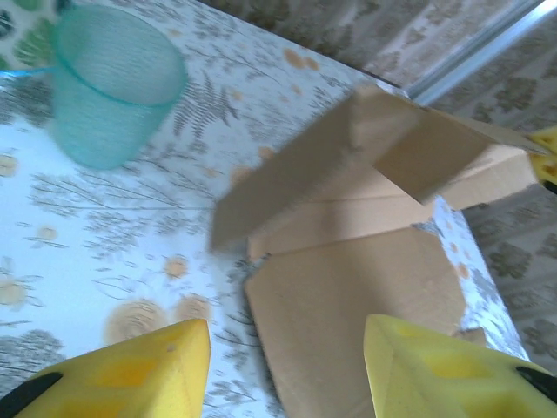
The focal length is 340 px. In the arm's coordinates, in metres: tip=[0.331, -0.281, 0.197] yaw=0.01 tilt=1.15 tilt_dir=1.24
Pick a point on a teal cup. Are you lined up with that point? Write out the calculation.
Teal cup: pixel (113, 82)
Going straight down, the gripper lands at: (122, 390)
Gap right in the image ≈ -0.068 m
Gap up in the image ≈ 0.204 m
Image right, in the arm's axes = (cos(yaw), sin(yaw)) = (cos(0.01), sin(0.01)) = (1.000, 0.010)
Image up, in the arm's axes = (-sin(yaw), cos(yaw)) = (-0.010, 1.000)
Move = gap right × image right + gap up × image up = -0.068 × (1.000, 0.010) + 0.204 × (-0.010, 1.000) = (-0.070, 0.203) m
Goal = tip + move = (0.331, -0.281) + (-0.070, 0.203) = (0.261, -0.078) m
Length of the move = √((-0.070)² + 0.203²) = 0.215 m
Lined up (within 0.02 m)? 0.215 ≥ 0.02, so no
